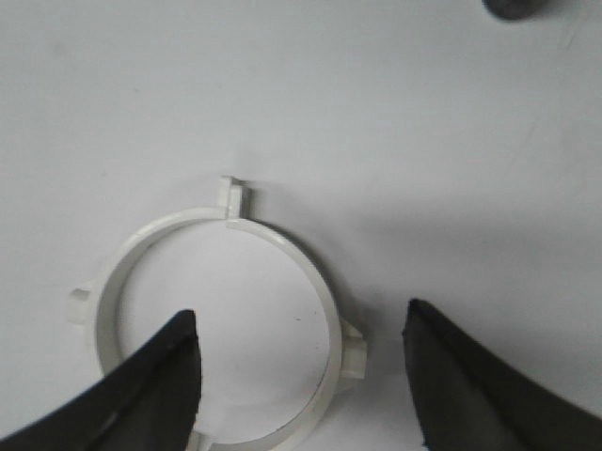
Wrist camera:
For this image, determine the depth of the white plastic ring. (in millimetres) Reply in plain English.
Depth: 238 millimetres.
